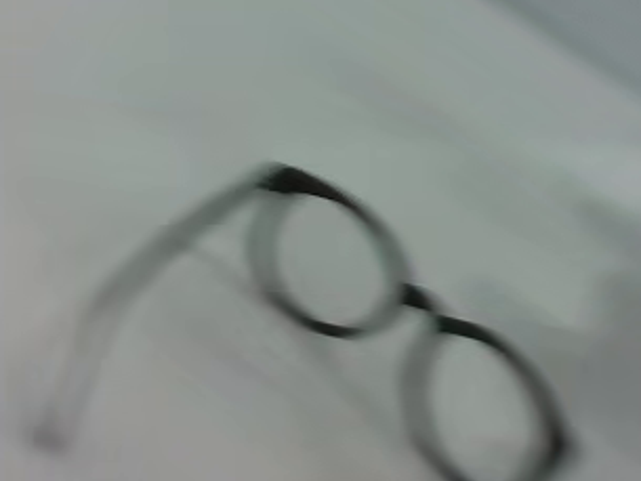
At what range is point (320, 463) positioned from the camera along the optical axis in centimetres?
43.8

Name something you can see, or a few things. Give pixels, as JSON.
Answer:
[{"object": "glasses", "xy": [412, 301]}]

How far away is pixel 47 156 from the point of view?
496 mm

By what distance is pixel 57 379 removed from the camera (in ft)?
1.327

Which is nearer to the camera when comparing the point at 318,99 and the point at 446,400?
the point at 446,400

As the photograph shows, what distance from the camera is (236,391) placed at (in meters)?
0.445

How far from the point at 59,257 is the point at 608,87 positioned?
1.776ft

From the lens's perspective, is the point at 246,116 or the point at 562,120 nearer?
the point at 246,116

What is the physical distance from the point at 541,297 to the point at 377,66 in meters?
0.193

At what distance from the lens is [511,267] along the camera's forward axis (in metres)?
0.624

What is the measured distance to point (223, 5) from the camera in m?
0.694

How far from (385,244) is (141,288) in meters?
0.150

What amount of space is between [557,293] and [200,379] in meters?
0.247

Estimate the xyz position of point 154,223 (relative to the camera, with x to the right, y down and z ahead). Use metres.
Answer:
(-0.065, -0.007, 0.499)

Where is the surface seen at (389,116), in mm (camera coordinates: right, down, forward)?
(38, -67, 693)

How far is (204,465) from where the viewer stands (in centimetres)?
40.9

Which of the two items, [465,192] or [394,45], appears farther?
[394,45]

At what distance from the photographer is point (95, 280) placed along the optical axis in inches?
17.79
